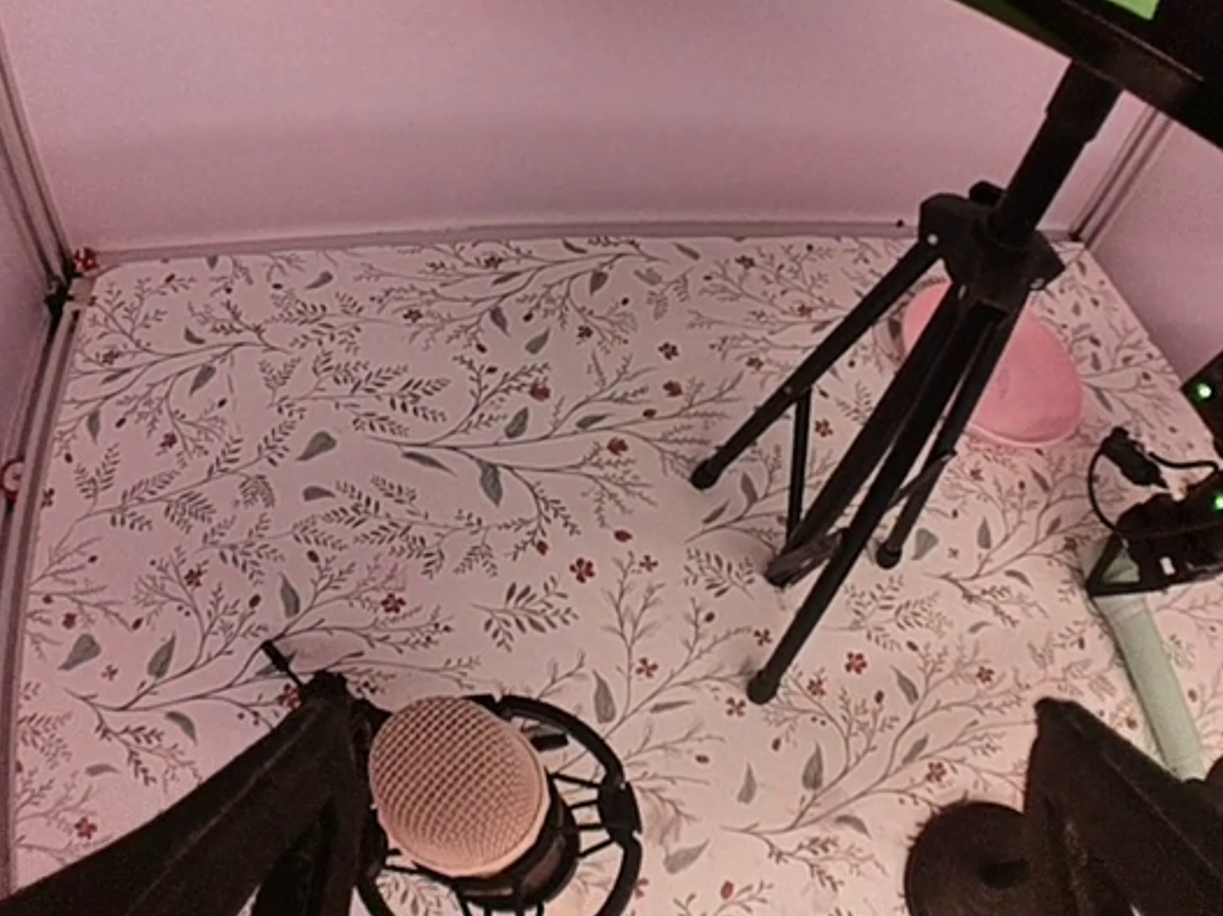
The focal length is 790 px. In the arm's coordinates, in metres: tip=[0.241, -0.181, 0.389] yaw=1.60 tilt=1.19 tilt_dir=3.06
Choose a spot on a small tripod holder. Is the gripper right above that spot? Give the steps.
Small tripod holder: pixel (991, 249)
Going straight down, the gripper lands at: (561, 856)
Gap right in the picture ≈ 0.140 m
Gap up in the picture ≈ 0.207 m
Picture right, in the arm's axes = (cos(yaw), sin(yaw)) = (cos(1.60), sin(1.60)) = (-0.029, 1.000)
Picture up, in the arm's axes = (-sin(yaw), cos(yaw)) = (-1.000, -0.029)
Move = gap right × picture right + gap up × picture up = 0.140 × (-0.029, 1.000) + 0.207 × (-1.000, -0.029) = (-0.211, 0.134) m
Goal = tip + move = (0.241, -0.181) + (-0.211, 0.134) = (0.030, -0.047) m
Distance to move = √((-0.211)² + 0.134²) = 0.250 m
Lined up (within 0.02 m)? 0.250 ≥ 0.02, so no
